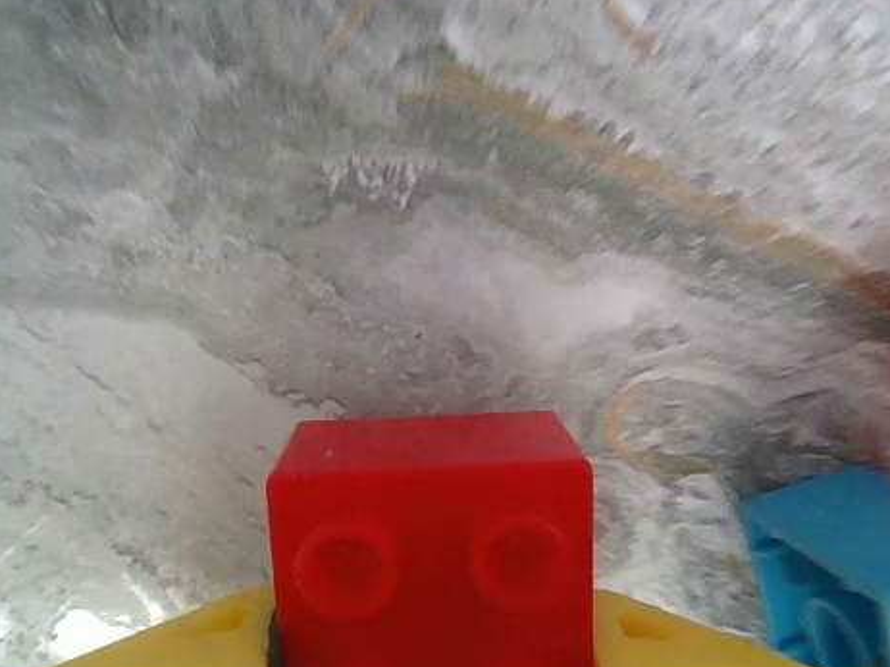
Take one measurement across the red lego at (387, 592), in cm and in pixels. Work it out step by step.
Physical span ≈ 3.2 cm
Opposite edges: (276, 597), (591, 583)
Span in the image = √((591 - 276)² + (597 - 583)²) = 315 px
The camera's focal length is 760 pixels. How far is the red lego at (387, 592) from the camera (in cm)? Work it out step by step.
Depth = focal length · physical span / span in the image = 760 · 3.2 / 315 = 7.7 cm
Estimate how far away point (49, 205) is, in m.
0.095
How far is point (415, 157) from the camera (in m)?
0.098
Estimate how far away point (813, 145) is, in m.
0.103
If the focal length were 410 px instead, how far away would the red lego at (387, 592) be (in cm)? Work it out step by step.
Depth = focal length · physical span / span in the image = 410 · 3.2 / 315 = 4.2 cm
